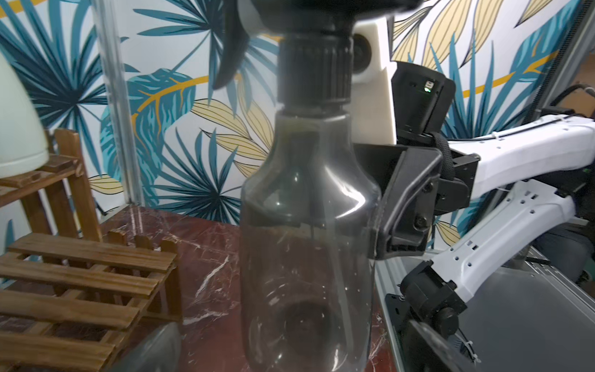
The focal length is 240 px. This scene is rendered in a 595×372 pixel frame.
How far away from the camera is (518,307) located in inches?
22.92

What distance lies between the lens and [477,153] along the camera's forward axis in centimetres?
28.9

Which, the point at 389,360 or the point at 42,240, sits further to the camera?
the point at 389,360

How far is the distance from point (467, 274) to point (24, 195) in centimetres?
56.8

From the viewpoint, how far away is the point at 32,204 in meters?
0.321

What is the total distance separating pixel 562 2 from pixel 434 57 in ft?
0.808

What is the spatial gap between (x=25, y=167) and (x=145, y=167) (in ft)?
1.730

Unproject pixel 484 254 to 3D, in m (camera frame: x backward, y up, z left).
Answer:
(-0.377, -0.100, -0.287)

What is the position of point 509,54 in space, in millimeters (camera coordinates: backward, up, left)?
(-562, 271, -469)

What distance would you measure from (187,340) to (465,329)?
1.778 feet

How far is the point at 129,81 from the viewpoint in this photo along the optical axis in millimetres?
639

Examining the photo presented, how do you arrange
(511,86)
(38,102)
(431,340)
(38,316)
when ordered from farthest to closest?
(511,86), (38,102), (38,316), (431,340)

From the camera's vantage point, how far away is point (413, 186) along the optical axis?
0.431 feet

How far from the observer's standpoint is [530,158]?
0.304 metres

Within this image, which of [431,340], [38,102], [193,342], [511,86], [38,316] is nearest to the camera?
[431,340]

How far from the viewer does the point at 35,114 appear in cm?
25.3

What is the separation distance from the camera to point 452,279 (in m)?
0.382

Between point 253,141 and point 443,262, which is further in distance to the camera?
point 253,141

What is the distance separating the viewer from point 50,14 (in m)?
0.479

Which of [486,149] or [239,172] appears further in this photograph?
[239,172]

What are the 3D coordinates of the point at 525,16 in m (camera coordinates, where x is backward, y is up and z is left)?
(-0.535, 0.332, -0.476)

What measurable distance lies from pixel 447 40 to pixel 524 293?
24.37 inches

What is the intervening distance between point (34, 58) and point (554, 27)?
1.052 metres
